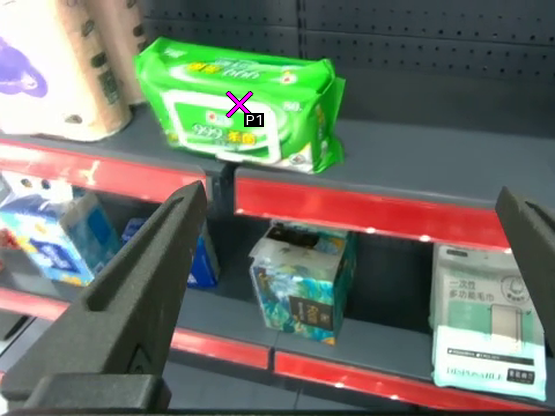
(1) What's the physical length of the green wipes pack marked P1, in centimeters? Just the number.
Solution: 19.1
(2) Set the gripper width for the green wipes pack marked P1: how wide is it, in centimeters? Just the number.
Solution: 10.9
